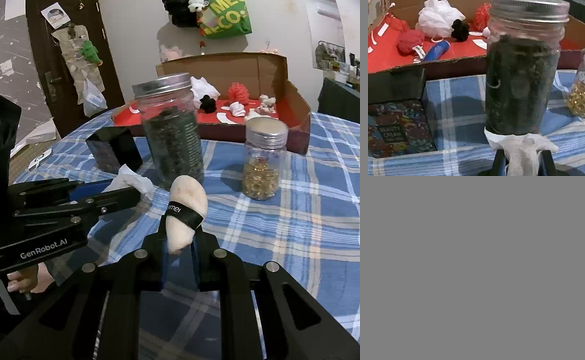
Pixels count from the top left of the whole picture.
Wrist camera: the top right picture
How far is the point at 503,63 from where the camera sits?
0.438ft

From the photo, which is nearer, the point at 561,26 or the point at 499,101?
the point at 561,26

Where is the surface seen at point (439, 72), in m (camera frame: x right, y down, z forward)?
(-0.045, -0.019, 0.233)

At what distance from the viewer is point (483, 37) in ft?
1.264

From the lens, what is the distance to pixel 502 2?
0.369 feet

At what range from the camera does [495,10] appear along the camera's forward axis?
12.0cm

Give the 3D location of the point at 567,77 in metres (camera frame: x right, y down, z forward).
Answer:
(0.132, -0.017, 0.259)

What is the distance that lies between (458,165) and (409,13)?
1.280 feet

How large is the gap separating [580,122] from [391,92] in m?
0.189

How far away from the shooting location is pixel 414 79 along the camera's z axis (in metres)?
0.147

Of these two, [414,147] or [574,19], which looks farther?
[574,19]

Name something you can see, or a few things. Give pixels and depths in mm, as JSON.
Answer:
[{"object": "crumpled white tissue", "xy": [522, 166], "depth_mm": 107}, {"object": "black patterned carton", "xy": [392, 116], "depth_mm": 134}, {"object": "cardboard box", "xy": [466, 61], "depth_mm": 229}]

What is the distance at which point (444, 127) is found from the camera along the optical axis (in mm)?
193

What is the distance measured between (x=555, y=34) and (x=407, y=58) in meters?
0.265

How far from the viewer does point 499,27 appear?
0.403 feet

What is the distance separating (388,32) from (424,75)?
0.878ft

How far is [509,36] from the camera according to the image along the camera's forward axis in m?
0.120

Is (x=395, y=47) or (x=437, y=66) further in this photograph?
(x=395, y=47)
